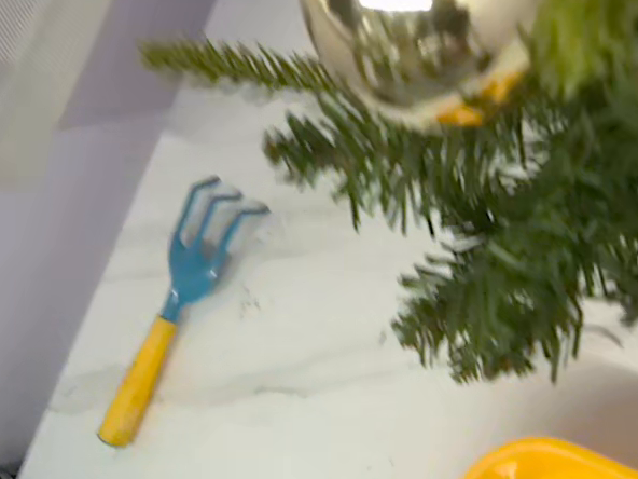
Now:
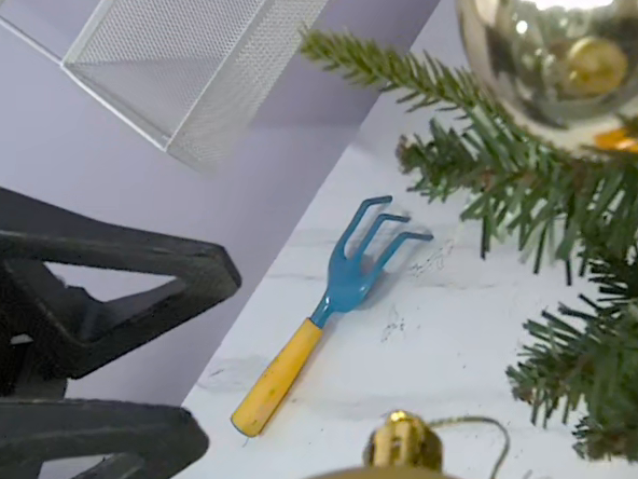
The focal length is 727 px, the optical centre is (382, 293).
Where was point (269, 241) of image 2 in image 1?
[98, 246]
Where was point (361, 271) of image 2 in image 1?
[204, 257]
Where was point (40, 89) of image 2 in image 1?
out of view
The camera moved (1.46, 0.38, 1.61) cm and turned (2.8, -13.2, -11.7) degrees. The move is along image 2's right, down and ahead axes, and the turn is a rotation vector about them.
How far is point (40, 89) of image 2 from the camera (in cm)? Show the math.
Same point in image 1: out of view, so can't triangulate
Estimated depth ≈ 55.2 cm
